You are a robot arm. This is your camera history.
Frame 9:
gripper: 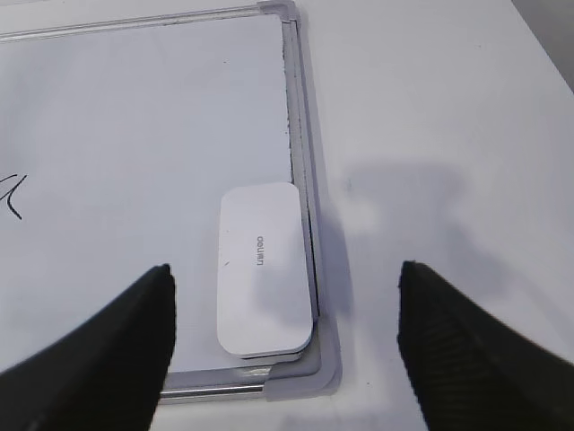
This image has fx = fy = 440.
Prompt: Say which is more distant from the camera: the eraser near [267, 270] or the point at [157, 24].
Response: point at [157, 24]

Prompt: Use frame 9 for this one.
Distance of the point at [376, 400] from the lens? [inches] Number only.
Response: 11.0

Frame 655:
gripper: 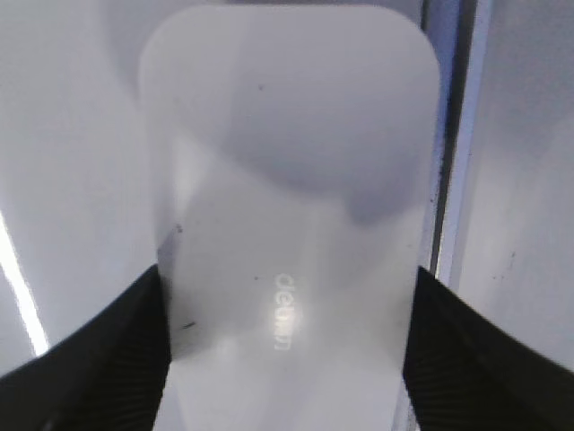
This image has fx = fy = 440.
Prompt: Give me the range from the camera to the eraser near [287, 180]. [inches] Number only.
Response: 3.7

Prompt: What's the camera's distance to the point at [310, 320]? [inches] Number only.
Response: 4.2

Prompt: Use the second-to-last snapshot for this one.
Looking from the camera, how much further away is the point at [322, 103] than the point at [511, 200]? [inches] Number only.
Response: 3.3

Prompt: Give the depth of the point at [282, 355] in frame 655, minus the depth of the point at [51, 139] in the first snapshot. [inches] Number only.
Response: -12.8

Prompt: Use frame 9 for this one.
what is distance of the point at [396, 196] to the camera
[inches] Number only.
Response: 14.6

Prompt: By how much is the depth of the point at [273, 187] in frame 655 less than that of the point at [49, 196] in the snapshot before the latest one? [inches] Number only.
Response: 11.7

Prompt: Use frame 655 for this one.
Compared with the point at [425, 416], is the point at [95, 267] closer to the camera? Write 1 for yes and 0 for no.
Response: 0

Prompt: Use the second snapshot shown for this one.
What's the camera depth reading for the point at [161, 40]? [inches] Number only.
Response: 3.5

